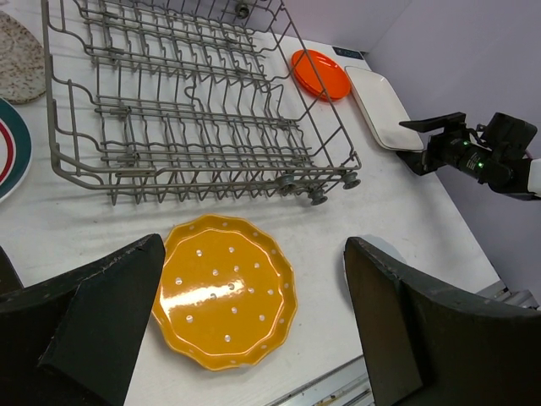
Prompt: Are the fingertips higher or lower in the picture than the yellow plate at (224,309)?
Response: higher

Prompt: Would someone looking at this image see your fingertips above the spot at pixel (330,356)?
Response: yes

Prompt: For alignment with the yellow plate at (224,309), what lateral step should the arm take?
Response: left 4.5 cm

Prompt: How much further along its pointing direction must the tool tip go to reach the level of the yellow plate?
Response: 8.0 cm

